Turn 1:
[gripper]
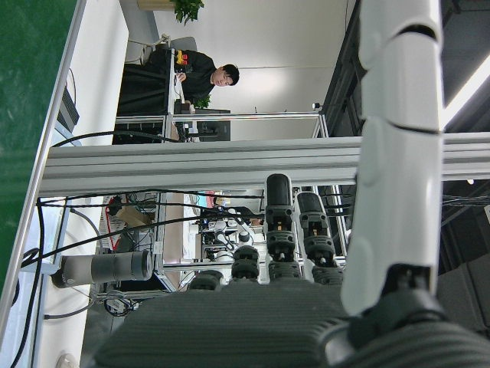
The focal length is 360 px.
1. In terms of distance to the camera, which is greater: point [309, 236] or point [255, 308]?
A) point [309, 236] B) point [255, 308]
A
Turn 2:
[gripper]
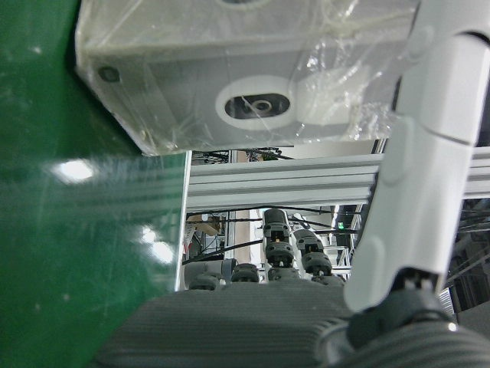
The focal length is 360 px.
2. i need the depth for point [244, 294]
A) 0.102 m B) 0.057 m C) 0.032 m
A
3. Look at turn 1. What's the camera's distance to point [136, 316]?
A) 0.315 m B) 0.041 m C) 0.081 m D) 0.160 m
C
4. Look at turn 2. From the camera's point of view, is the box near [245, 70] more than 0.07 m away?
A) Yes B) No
A
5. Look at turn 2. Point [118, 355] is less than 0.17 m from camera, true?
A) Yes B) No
A
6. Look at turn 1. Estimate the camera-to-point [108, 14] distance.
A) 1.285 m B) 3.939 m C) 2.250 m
A
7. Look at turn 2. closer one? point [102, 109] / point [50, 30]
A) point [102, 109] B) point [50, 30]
B
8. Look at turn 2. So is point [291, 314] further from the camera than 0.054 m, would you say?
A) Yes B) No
A
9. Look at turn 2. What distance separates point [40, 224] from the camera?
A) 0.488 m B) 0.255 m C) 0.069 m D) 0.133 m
D
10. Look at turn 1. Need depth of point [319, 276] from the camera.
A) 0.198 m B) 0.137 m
A
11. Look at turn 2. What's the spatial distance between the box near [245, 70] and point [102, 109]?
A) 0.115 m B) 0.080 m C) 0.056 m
B
